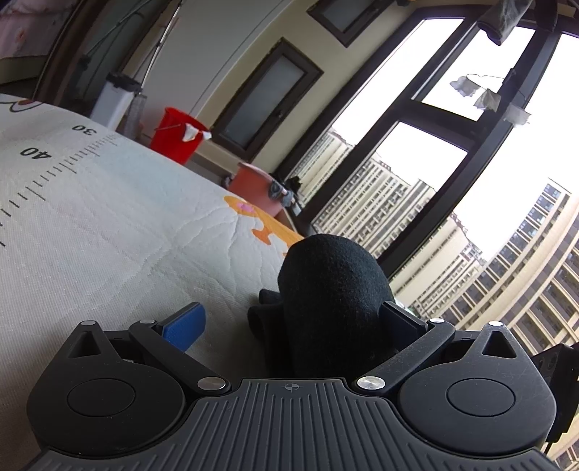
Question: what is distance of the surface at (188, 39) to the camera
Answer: 1.4 m

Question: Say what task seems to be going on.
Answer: handling or folding a piece of cloth

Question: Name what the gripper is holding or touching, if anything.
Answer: black fabric

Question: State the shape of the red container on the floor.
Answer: bucket-shaped, open at the top

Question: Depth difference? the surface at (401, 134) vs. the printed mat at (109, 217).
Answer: 1.2 m

